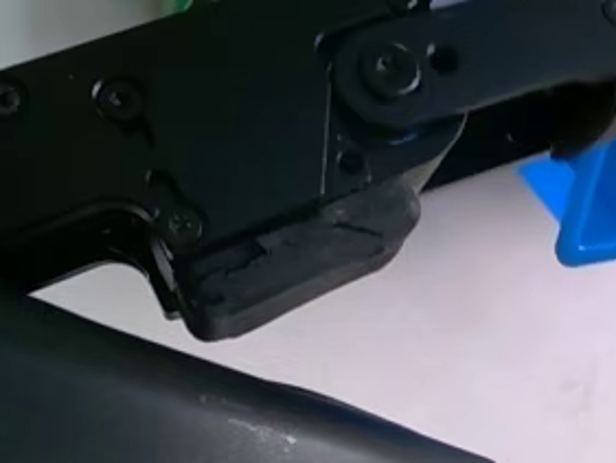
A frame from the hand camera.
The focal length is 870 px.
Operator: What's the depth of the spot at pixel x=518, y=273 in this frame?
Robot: about 38.9 cm
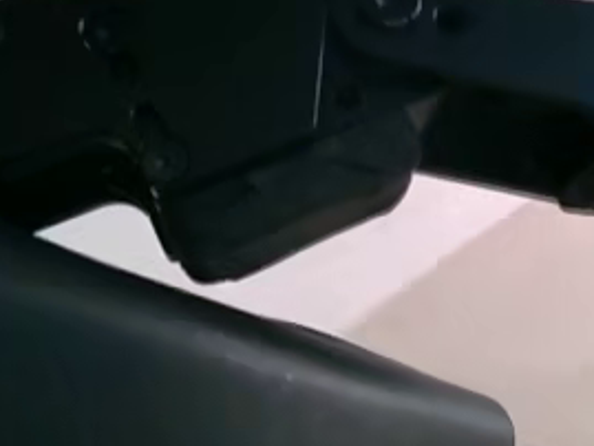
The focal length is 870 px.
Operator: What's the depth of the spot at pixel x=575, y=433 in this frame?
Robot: about 81.7 cm
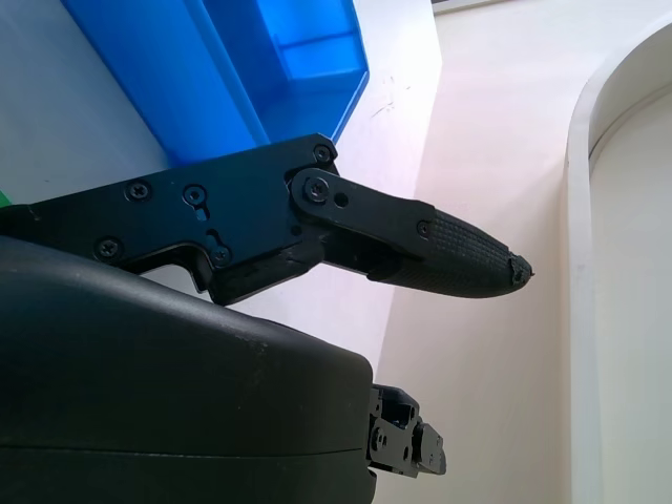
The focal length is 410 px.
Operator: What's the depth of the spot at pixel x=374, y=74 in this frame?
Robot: about 51.1 cm
